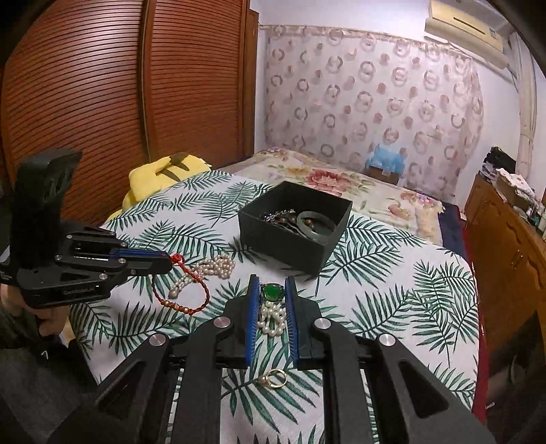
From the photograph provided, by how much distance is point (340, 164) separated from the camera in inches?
80.61

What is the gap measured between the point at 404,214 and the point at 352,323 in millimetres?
984

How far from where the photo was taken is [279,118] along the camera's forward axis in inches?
83.27

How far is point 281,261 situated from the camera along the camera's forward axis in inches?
11.36

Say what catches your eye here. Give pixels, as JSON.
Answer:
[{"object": "gold ring", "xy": [275, 378]}, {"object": "slatted wardrobe", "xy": [102, 102]}, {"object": "green-stone pendant necklace", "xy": [272, 291]}]

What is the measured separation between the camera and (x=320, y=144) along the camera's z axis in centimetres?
205.0

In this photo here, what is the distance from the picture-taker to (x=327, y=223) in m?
0.348

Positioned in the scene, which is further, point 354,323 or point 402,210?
point 402,210

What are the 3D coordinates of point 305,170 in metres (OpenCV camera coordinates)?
(0.220, -0.393, 1.324)

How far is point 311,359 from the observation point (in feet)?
0.212

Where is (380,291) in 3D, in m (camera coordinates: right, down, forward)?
(0.144, 0.080, 0.244)

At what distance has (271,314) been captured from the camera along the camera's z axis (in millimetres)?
213

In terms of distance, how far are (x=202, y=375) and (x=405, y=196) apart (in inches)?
54.94

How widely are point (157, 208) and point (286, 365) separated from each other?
386 mm

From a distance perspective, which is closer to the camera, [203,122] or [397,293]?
[397,293]

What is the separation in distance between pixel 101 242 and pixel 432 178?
227.1 cm

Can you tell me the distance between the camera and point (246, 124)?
54.80 inches

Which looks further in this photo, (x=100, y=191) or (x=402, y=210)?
(x=402, y=210)
